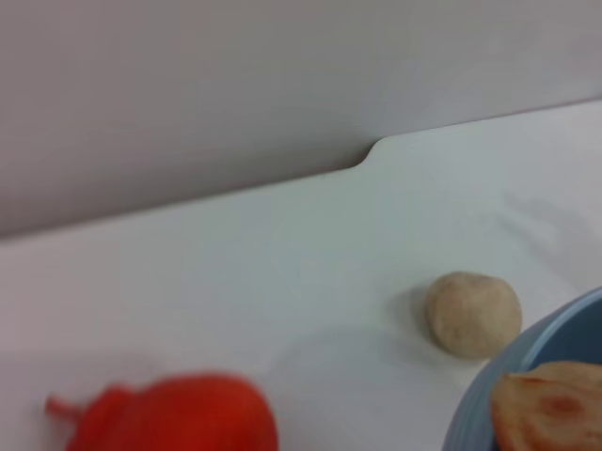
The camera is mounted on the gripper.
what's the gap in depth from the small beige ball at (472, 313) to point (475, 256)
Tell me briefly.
Depth difference is 9.2 cm.

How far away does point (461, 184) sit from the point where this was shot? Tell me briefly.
I'd say 48.1 cm.

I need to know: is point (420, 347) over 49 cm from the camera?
No.

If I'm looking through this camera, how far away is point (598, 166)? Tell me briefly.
The depth is 57.6 cm.

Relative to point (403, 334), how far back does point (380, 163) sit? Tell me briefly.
It's 10.1 cm farther away.

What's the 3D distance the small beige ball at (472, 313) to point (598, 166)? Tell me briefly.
That's roughly 32.9 cm.

